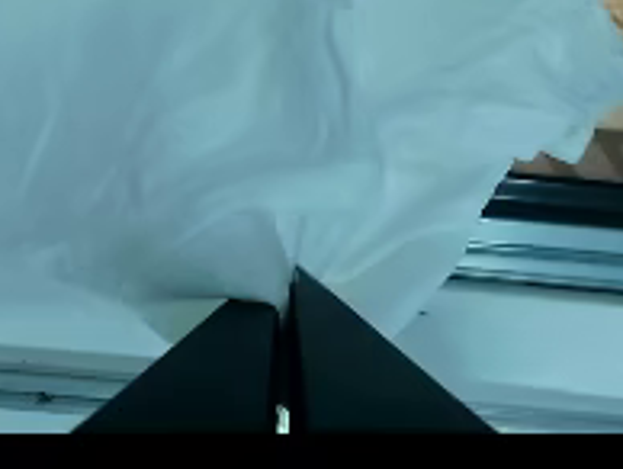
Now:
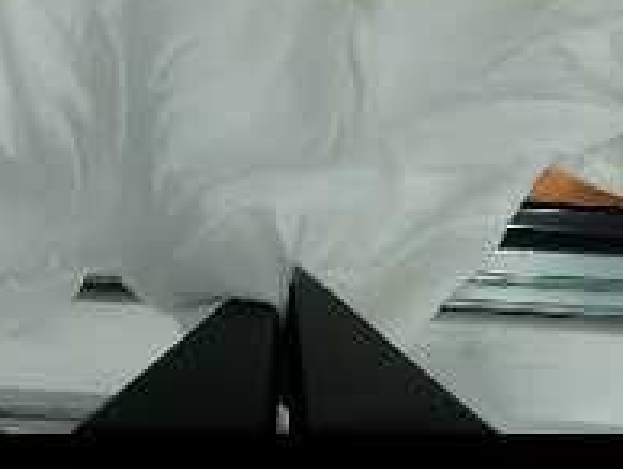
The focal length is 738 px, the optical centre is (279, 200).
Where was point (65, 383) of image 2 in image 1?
[29, 337]
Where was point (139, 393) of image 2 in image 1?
on the gripper
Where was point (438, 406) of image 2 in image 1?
on the gripper
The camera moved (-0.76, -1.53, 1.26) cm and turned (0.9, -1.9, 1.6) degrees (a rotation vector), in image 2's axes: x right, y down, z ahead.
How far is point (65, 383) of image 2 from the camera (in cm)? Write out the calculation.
Match in image 1: (29, 337)
Lens distortion: small
With the camera's turn undone = (29, 337) rotated by (-0.9, 1.9, -1.6) degrees = (59, 354)
Parallax in y = 354 - 383 = -29 px
Pixels from centre = 354 - 200 = 154 px
Depth = (focal length * move down - pixels from centre * move ahead) / parallax = (738 * (-1.53) - 154 * 1.26) / (-29) = (-1129.14 - 194.04) / (-29) = -1323.18 / (-29) = 45.6 cm
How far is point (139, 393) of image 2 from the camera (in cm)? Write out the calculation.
Match in image 1: it moves with the camera, so can't triangulate
Depth ≈ 15.5 cm
